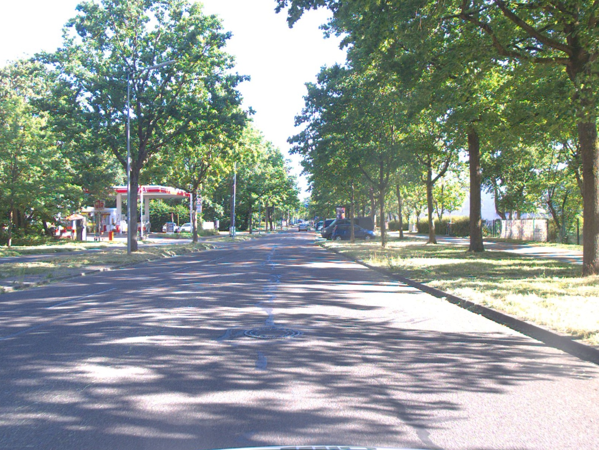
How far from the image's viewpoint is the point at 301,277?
17021 mm

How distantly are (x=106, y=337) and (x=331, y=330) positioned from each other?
3.12 m

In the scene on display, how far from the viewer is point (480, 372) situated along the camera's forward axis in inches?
253

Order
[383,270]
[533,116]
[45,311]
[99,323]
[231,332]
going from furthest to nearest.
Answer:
[533,116] → [383,270] → [45,311] → [99,323] → [231,332]

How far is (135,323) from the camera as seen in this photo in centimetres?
929

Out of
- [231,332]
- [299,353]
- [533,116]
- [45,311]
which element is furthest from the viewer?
[533,116]

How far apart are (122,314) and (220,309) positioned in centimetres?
166

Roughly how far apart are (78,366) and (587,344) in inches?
242

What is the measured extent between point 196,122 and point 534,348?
25897 mm

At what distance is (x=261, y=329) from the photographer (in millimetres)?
8748

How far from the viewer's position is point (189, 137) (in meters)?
32.2

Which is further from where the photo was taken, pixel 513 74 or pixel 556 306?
pixel 513 74

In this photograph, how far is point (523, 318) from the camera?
31.2 ft

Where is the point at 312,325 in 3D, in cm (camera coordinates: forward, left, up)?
(902, -19, -143)

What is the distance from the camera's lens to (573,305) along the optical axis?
1030 cm

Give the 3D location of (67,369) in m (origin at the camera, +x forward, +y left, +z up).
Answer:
(6.31, 2.43, -1.44)

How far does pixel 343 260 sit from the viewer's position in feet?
83.5

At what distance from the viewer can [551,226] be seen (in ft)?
126

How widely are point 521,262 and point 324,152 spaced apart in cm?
1693

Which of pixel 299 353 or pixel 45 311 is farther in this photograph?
pixel 45 311

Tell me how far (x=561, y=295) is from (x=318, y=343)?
613 cm

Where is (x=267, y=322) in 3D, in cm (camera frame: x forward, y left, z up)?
(937, 50, -144)

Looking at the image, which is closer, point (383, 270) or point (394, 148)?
point (383, 270)
